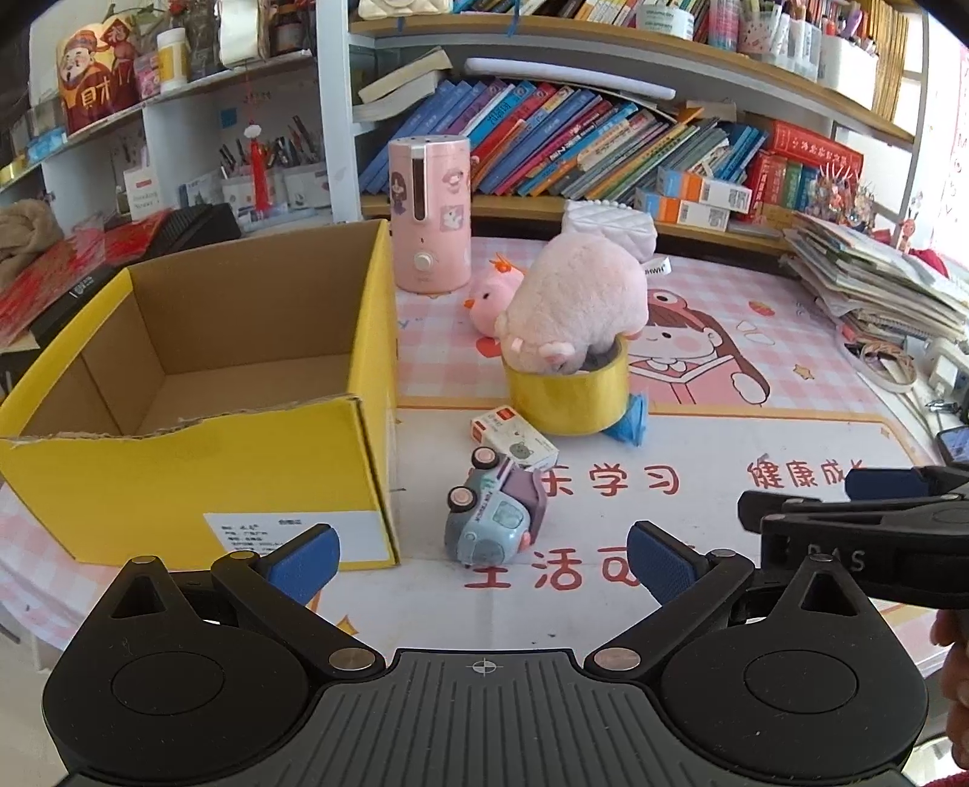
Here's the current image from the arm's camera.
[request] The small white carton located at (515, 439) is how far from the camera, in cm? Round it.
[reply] Approximately 28 centimeters.
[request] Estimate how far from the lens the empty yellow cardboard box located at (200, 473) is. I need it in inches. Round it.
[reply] Approximately 6 inches.
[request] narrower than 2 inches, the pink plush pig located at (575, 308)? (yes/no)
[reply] No.
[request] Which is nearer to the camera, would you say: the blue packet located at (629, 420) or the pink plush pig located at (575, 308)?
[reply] The pink plush pig.
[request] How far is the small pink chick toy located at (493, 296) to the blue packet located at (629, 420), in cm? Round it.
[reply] Approximately 16 centimeters.
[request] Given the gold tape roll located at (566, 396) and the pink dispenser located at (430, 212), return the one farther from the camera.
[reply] The pink dispenser.
